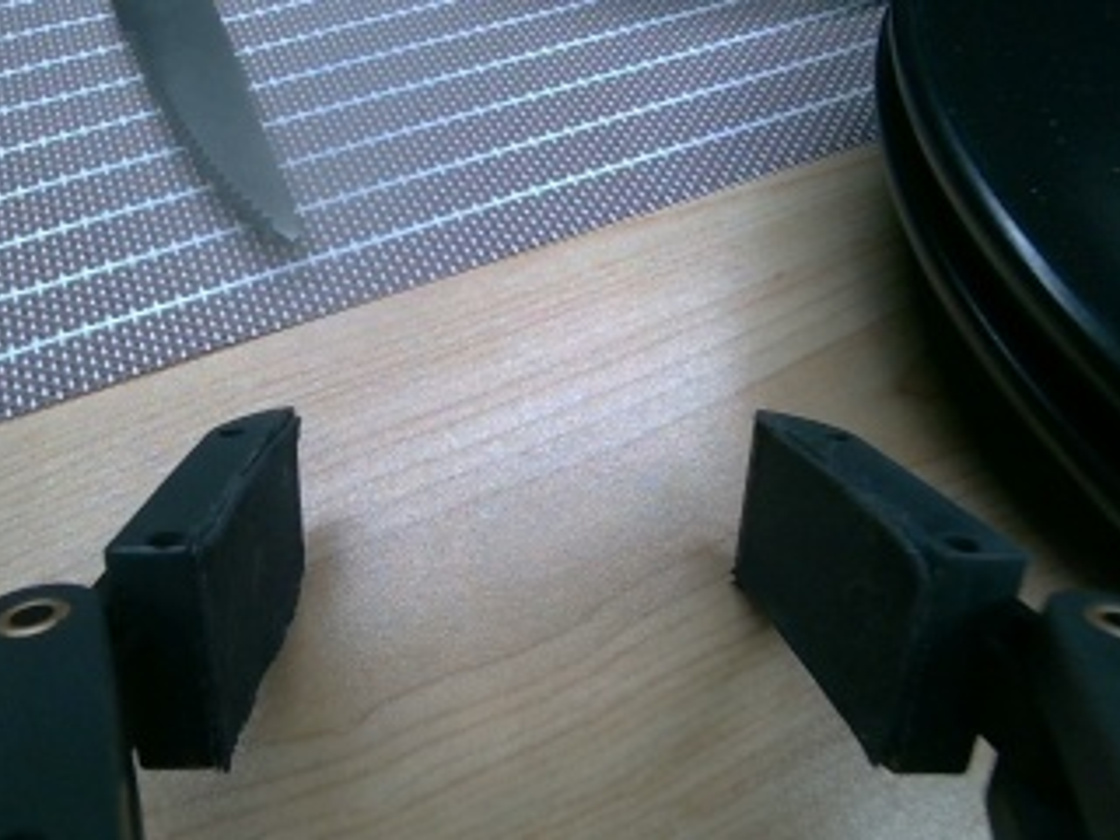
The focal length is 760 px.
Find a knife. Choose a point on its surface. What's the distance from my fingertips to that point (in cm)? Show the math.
Where the fingertips would meet: at (515, 472), depth ≈ 11.4 cm
Knife: at (176, 36), depth ≈ 15.9 cm
Ahead = object depth − fingertip depth = 15.9 − 11.4 = 4.5 cm
Right of the fingertips ≈ -6.7 cm
Down from the fingertips ≈ -8.9 cm
Distance = √(ahead² + right² + down²) = √(4.5² + (-6.7)² + (-8.9)²) = 12.0 cm
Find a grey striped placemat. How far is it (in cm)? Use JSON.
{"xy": [488, 127], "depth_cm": 15.2}
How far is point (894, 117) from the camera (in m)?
0.110
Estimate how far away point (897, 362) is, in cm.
12.5
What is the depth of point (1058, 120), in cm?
12.1
